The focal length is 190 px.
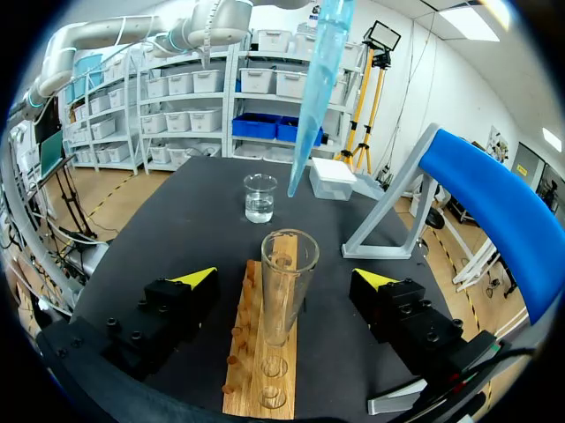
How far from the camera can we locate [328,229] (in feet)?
1.283

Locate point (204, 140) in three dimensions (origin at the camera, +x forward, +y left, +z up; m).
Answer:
(1.951, 0.966, 0.771)

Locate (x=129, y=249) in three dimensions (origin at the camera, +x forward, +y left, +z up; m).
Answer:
(0.257, 0.303, -0.085)

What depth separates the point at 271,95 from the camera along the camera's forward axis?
1425 mm

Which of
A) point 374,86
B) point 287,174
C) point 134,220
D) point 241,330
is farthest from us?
point 374,86

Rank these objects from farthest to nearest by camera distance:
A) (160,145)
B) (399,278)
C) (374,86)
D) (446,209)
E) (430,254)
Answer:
(446,209) → (160,145) → (374,86) → (430,254) → (399,278)

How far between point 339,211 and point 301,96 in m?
1.361

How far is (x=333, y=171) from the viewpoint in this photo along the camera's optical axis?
0.485 metres

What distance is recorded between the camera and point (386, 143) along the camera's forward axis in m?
2.129

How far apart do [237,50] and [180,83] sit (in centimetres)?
67.5

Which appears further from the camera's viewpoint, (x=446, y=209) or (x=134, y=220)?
(x=446, y=209)

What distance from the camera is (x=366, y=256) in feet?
1.070

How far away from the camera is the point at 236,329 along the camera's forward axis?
0.176 meters

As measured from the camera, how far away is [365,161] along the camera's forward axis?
7.318ft

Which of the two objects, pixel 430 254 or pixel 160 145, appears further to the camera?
pixel 160 145

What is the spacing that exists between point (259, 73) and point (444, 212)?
3.049 metres

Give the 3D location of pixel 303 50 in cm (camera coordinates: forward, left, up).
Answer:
(121.5, -14.8, 137.1)

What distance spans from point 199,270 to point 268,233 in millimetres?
150

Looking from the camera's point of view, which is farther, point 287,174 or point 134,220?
point 287,174

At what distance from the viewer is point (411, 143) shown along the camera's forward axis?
2109 millimetres

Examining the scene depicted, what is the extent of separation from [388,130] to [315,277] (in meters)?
2.431

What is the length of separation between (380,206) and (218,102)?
222.7 cm

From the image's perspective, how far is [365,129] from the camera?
2018 mm
